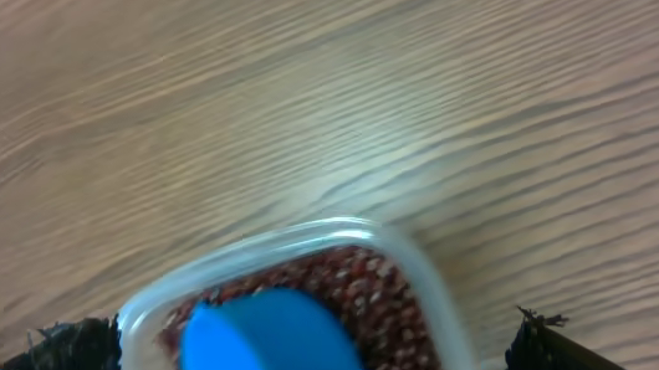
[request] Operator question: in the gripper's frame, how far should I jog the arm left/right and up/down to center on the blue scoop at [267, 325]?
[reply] left: 22 mm, down: 51 mm
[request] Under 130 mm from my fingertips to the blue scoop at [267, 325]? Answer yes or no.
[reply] yes
